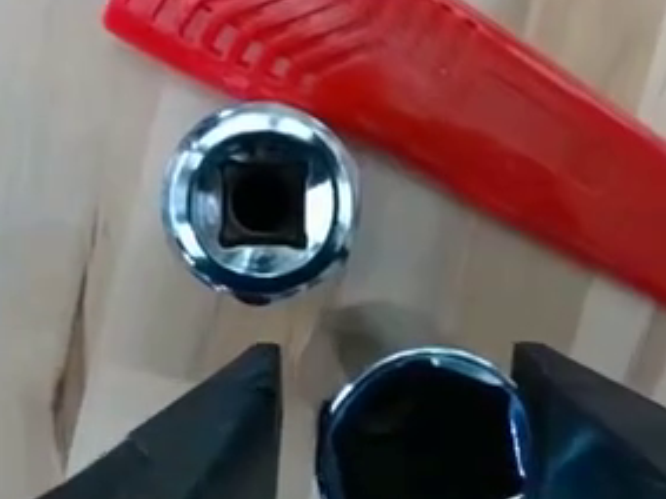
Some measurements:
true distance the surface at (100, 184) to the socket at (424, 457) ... 3.1 inches
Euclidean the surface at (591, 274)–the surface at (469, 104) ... 1.7 inches
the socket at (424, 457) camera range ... 3.7 inches
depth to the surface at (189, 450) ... 2.8 inches
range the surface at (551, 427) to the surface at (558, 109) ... 2.6 inches
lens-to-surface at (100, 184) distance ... 5.5 inches
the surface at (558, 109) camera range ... 5.4 inches
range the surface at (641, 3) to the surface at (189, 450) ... 5.0 inches
